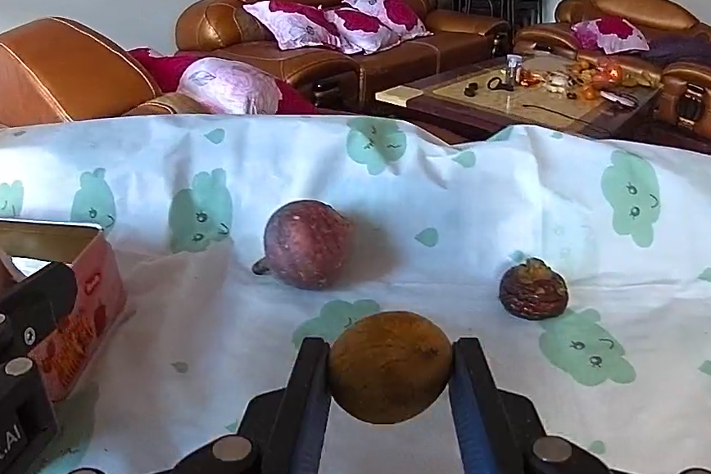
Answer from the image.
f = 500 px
Question: After rotating the picture a whole turn, is the small dark shrivelled fruit located at (532,287) on the left or right of the purple passion fruit located at (309,246)?
Answer: right

Question: Suppose the small dark shrivelled fruit located at (532,287) was accidentally set down in the purple passion fruit located at (309,246)'s spot. To return it, should it go left or right in this view?
Answer: right

